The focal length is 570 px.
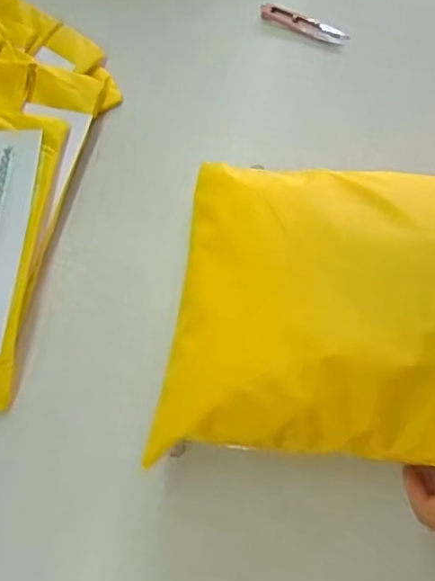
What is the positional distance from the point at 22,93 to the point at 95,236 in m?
0.17

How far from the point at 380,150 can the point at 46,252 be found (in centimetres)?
33.3

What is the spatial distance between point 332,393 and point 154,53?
41.9 centimetres

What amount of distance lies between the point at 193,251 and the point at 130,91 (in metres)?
0.22

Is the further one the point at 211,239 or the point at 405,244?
the point at 211,239

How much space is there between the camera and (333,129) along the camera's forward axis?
551mm

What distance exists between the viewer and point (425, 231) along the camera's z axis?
0.40 metres

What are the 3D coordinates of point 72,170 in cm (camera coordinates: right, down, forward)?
(-13.9, -12.1, 56.6)

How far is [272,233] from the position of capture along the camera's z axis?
449mm

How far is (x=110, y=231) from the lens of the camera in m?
0.56

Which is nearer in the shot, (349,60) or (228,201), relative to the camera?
(228,201)

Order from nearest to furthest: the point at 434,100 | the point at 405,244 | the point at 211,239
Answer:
the point at 405,244 → the point at 211,239 → the point at 434,100

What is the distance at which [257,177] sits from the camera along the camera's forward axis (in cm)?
49.1

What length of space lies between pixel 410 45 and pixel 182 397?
0.42 metres

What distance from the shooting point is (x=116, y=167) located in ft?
1.89

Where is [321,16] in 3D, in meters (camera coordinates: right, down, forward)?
(0.112, -0.302, 0.571)

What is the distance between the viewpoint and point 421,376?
38.0 centimetres

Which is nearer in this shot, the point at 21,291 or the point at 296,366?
the point at 296,366

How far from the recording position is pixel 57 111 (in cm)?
57.2

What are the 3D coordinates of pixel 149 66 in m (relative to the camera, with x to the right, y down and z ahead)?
(-0.074, -0.245, 0.597)

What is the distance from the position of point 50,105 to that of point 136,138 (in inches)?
3.51

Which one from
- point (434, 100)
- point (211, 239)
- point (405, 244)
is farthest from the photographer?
point (434, 100)

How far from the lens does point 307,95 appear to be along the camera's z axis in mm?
554
